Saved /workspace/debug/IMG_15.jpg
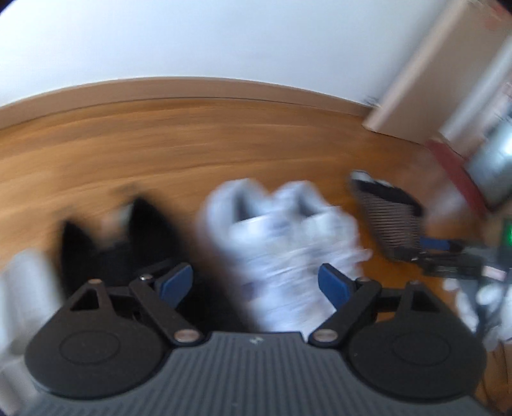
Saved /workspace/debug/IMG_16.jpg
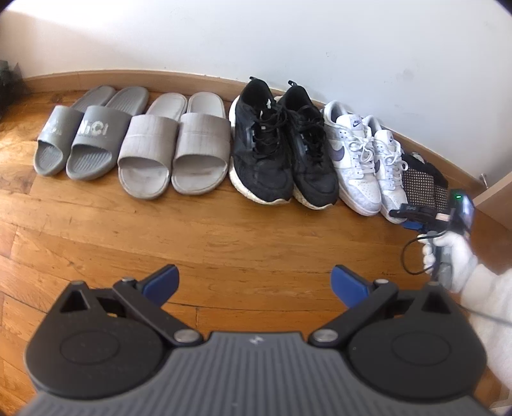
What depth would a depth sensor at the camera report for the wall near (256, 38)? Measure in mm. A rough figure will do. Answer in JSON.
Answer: {"value_mm": 393}
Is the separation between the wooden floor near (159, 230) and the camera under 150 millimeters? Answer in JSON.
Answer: {"value": false}
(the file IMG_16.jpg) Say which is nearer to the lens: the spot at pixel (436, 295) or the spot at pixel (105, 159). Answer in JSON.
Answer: {"value": "spot at pixel (436, 295)"}
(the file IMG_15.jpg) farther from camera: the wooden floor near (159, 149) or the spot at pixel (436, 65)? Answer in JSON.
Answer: {"value": "spot at pixel (436, 65)"}
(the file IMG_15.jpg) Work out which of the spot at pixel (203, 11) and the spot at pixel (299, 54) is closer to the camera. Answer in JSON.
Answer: {"value": "spot at pixel (203, 11)"}
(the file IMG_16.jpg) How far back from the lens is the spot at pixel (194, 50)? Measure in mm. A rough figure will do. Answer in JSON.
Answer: {"value_mm": 408}
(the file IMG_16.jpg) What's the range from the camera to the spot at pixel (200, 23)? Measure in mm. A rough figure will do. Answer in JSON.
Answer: {"value_mm": 355}
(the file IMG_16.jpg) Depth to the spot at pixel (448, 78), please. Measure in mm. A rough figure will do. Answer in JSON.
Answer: {"value_mm": 411}
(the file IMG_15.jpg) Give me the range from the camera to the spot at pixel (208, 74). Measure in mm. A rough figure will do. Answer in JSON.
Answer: {"value_mm": 491}
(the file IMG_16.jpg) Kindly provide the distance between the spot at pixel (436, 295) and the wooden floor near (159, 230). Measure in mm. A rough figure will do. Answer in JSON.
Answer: {"value_mm": 361}
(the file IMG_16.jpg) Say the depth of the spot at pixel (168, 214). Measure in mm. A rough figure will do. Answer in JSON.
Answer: {"value_mm": 368}
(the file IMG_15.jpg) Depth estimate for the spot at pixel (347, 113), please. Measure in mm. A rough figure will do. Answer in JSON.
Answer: {"value_mm": 864}
